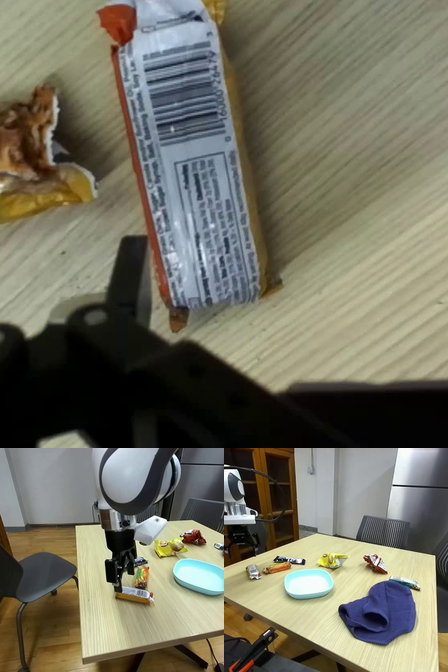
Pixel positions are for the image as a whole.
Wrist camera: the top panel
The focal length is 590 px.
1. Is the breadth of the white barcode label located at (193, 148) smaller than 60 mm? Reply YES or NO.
YES.
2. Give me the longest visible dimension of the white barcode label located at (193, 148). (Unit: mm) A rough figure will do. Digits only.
102
